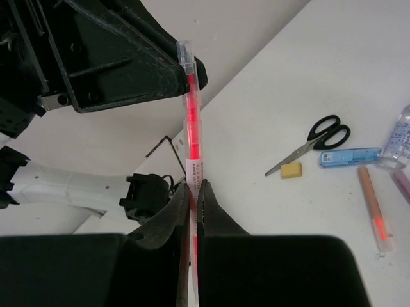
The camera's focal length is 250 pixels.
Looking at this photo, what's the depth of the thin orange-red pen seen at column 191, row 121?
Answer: 12.9 centimetres
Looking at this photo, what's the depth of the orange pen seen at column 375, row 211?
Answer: 31.3 centimetres
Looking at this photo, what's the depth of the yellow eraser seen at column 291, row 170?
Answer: 41.7 centimetres
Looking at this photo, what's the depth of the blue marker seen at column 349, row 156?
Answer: 36.5 centimetres
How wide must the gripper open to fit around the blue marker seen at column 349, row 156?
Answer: 2.4 centimetres
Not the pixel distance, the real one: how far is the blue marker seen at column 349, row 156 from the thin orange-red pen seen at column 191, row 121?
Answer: 32.1 centimetres
